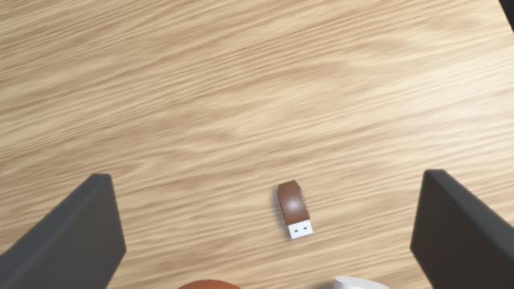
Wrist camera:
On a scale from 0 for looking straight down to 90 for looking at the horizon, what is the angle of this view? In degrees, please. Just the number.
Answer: 13
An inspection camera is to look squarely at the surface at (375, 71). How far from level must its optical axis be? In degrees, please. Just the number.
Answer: 90
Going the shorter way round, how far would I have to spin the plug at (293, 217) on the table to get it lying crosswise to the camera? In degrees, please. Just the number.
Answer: 74
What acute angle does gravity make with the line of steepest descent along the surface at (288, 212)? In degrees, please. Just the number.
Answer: 89
